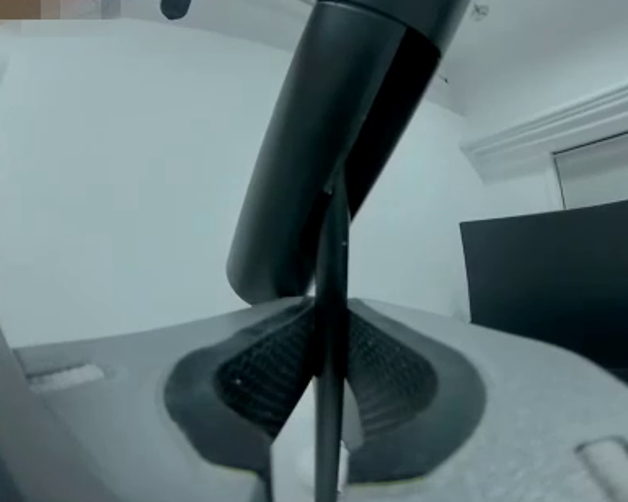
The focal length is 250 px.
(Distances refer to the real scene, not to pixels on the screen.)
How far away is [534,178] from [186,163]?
3.445 m

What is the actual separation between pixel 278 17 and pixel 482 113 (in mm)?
2633

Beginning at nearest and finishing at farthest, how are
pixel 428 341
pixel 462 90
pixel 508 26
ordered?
1. pixel 428 341
2. pixel 508 26
3. pixel 462 90

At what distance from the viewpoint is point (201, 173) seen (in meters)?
1.215

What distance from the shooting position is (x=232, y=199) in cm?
130.1

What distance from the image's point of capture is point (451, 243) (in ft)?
7.435

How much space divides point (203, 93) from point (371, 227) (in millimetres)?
1430

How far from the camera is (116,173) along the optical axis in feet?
3.298

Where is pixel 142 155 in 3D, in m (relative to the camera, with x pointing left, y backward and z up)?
(0.894, -1.062, 0.438)

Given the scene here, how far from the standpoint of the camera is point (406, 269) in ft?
6.387

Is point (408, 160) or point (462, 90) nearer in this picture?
point (408, 160)

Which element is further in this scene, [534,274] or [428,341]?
[534,274]

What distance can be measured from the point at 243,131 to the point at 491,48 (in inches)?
127.76

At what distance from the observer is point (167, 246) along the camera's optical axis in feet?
3.802

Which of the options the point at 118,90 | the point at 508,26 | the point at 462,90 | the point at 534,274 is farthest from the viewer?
the point at 462,90

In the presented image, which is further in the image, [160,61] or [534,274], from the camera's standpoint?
[160,61]

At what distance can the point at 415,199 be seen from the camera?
200.2 cm

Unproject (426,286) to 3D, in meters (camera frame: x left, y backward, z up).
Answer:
(-0.960, -2.075, -0.335)

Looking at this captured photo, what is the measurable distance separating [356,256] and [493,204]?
2293mm

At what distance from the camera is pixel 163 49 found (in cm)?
103.0

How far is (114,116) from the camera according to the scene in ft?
3.154

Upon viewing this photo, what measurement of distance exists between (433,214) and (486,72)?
2106 mm

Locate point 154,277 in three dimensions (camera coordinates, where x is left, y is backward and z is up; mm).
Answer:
(780, -1138, -166)
